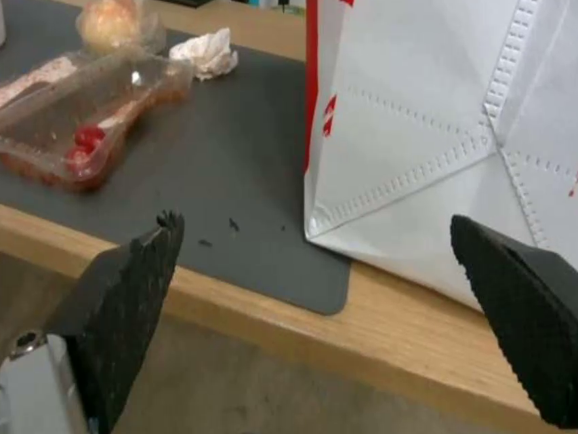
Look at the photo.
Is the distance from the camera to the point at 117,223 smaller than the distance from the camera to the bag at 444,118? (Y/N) N
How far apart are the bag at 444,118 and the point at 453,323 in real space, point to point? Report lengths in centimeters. 11.3
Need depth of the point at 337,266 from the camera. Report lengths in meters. 0.255
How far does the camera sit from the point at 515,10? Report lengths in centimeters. 16.2
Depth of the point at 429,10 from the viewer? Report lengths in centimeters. 17.8
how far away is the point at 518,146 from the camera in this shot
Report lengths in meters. 0.181
